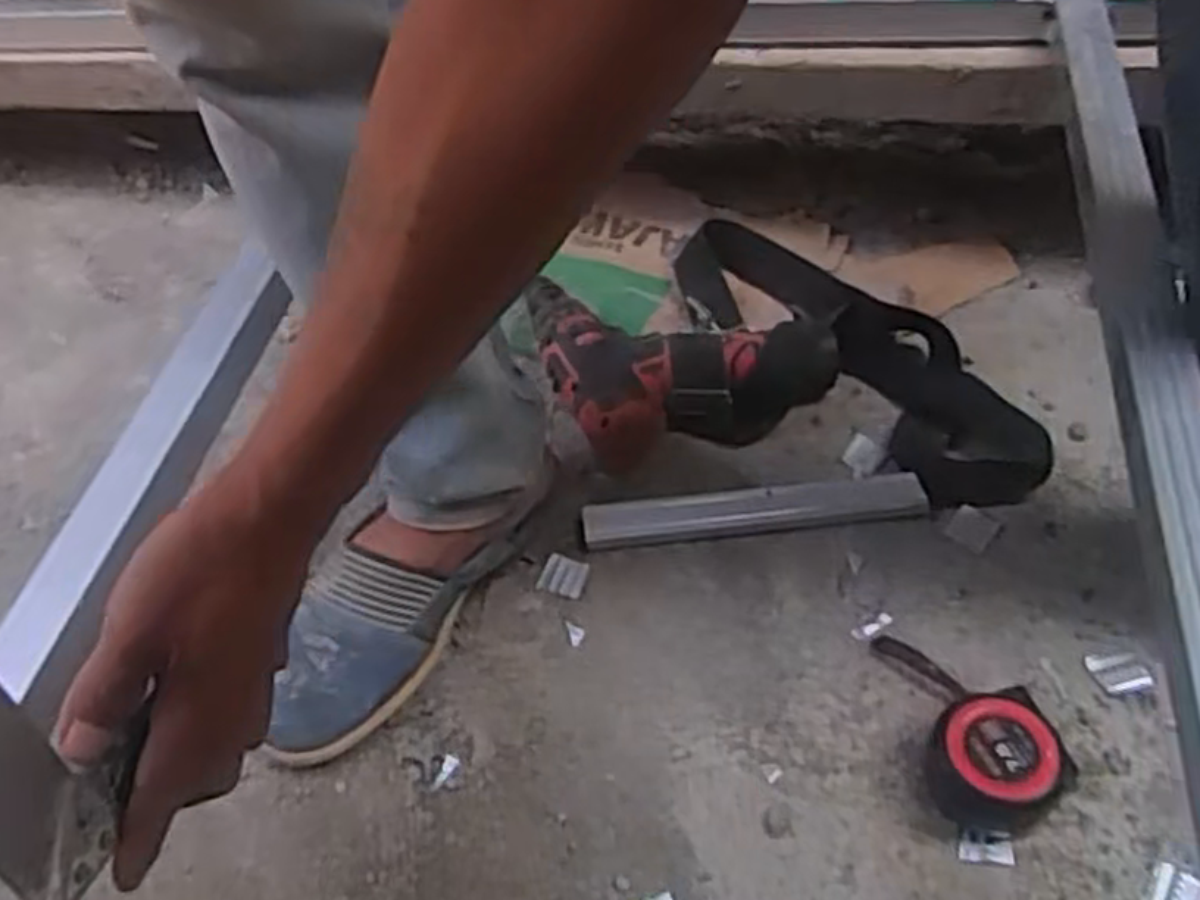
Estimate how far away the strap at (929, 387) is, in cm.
79.8
